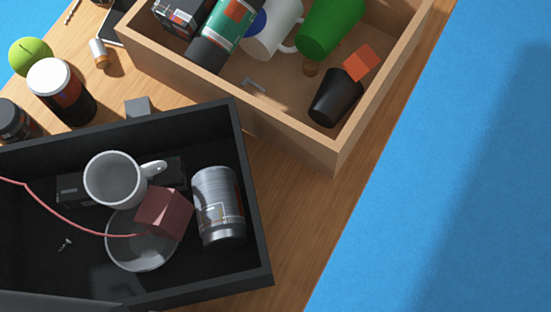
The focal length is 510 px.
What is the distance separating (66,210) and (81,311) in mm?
637

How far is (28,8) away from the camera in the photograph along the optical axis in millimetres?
2093

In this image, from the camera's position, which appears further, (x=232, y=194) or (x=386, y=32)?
(x=386, y=32)

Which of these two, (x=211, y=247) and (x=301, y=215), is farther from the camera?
(x=301, y=215)

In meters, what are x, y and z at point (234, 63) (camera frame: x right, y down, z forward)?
(-0.072, -0.163, 0.901)

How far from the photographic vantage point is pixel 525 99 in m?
1.860

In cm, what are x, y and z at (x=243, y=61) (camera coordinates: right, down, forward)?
(-5.7, -16.6, 90.2)

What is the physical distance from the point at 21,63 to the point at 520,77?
1.689m

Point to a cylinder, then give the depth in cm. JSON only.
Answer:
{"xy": [310, 67], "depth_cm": 86.6}

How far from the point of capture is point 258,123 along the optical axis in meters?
0.789

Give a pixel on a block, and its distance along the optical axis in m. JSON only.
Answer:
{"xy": [164, 212], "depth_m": 0.689}

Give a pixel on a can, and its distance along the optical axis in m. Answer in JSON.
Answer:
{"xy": [62, 92], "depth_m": 0.768}

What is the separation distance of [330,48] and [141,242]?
16.75 inches

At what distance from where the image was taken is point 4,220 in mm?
757

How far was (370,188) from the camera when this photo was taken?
1.761 meters

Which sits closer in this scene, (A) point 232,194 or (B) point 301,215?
(A) point 232,194

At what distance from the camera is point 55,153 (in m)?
0.766

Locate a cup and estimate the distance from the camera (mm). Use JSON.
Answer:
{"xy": [334, 97], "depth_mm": 798}

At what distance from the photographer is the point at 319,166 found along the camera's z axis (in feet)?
2.625

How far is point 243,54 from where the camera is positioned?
2.975ft

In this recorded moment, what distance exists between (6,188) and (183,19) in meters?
0.374
